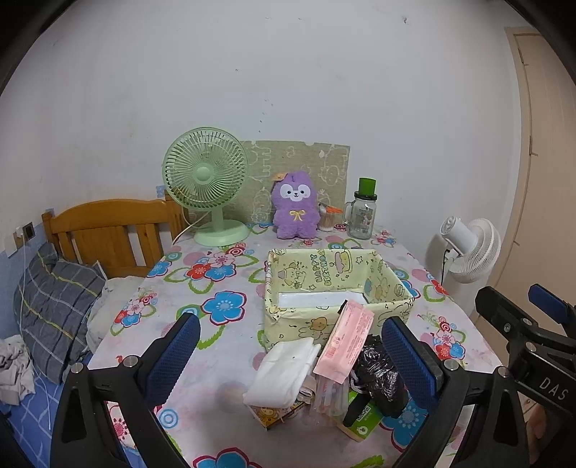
Q: Tell me the distance from the camera to the green desk fan at <206, 180>. I need it in cm.
A: 47.2 centimeters.
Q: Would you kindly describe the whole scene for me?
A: A table with a colourful floral cover holds a pale yellow patterned box, with several packets and bags lying in front of it. Behind the box are a green fan, a purple plush toy and a clear jar with a green lid, all near a plain pale wall. A wooden-framed seat or bed with dark bedding is on the left, a white fan is on the right, and black gripper parts frame the foreground.
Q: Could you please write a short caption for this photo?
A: A robot's gripper reaches toward a box and assorted packets on a table with a floral cover.
